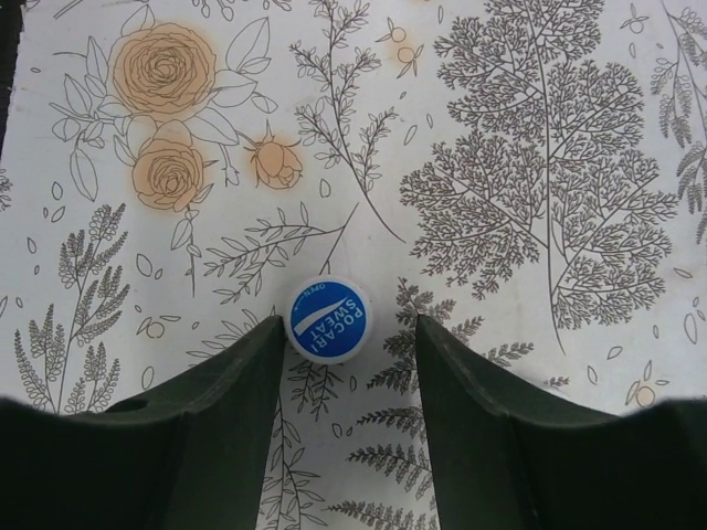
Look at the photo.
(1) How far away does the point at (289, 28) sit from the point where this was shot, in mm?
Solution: about 168 mm
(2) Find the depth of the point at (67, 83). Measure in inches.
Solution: about 6.3 in
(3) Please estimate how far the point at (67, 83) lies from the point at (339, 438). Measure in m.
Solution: about 0.165 m
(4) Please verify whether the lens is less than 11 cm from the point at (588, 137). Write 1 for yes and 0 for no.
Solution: 0
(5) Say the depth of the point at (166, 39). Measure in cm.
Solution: about 16.5 cm
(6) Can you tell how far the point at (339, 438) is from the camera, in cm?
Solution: about 15.1 cm
